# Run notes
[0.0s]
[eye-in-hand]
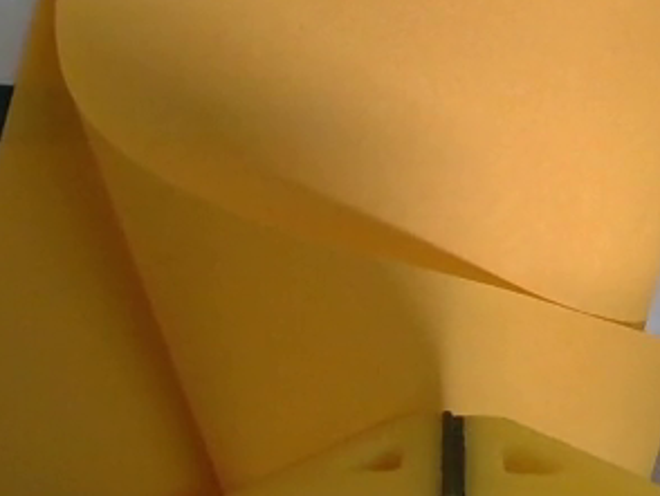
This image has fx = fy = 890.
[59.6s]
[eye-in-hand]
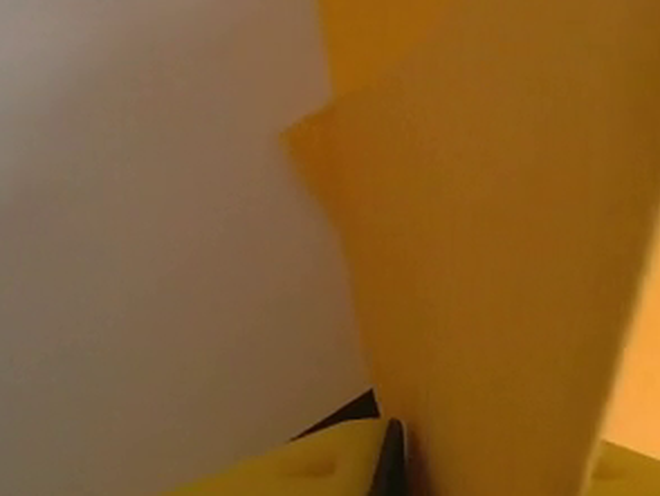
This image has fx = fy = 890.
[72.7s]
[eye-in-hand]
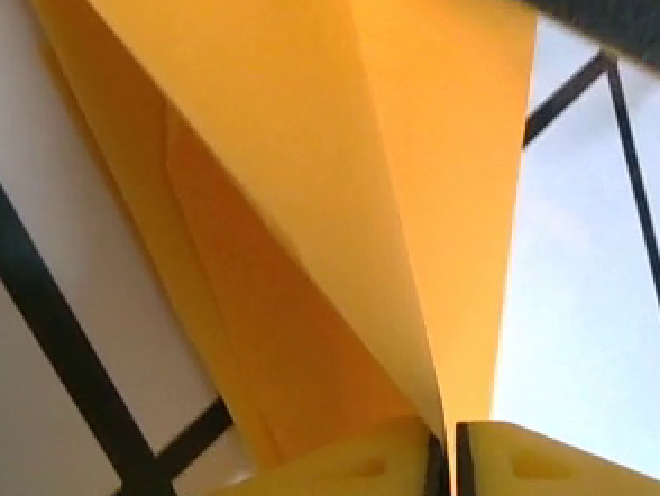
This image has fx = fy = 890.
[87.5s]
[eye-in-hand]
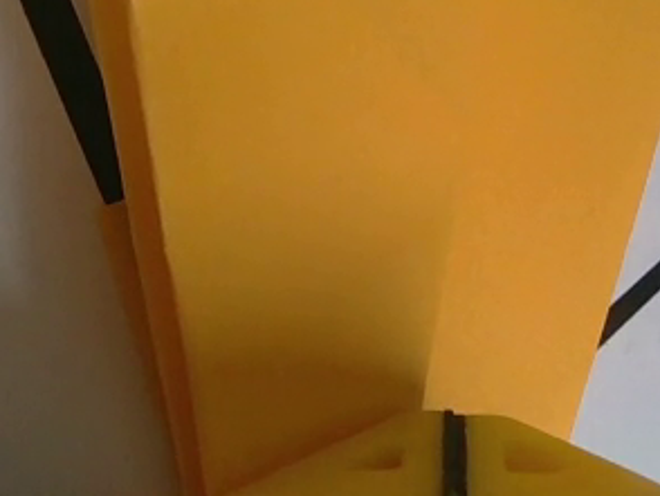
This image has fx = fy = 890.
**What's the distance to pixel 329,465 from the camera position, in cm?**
8.2

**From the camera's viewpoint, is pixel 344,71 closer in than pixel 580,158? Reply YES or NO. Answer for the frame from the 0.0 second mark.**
YES

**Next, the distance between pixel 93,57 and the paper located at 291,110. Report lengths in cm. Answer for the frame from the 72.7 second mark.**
2.0

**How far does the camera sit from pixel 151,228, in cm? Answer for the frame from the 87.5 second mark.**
7.6

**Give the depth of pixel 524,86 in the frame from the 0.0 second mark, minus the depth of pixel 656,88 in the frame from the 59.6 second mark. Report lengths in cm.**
4.6

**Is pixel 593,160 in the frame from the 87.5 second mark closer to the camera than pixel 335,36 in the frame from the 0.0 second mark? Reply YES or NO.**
NO

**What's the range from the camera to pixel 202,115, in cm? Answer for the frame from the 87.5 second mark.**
7.4

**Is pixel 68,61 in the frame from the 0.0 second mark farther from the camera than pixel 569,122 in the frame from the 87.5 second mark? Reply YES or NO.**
NO

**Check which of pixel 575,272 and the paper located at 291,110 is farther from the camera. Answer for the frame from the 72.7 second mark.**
pixel 575,272

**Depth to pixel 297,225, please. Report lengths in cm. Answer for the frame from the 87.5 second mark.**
8.1

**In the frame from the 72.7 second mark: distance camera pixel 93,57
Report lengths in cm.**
8.1

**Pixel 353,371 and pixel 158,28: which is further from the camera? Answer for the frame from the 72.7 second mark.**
pixel 353,371

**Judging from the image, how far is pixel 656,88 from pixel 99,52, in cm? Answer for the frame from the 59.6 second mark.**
6.3

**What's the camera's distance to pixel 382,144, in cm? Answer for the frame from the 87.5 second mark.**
8.5

